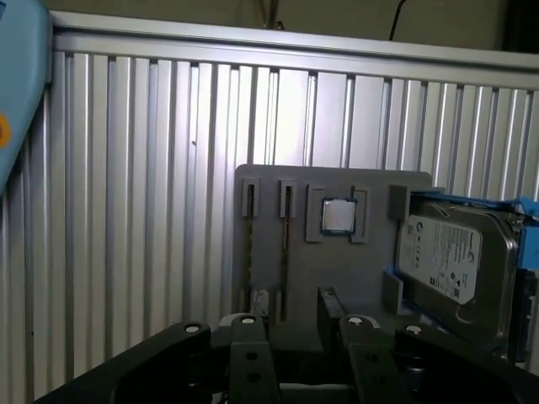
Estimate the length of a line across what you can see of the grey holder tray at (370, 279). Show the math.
Actual span ≈ 17.1 cm
Edge pixels: (233, 243), (395, 249)
Span in the image = √((395 - 233)² + (249 - 243)²) = 162 px
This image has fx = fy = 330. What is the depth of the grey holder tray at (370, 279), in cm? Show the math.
Distance from the camera = focal length · actual span / span in the image = 330 · 17.1 / 162 = 34.8 cm
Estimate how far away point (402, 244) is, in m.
0.34
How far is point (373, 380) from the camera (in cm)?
7.9
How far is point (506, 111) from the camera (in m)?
0.35
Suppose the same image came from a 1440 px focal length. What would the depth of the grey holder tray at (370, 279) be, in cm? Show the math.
Distance from the camera = focal length · actual span / span in the image = 1440 · 17.1 / 162 = 152.0 cm
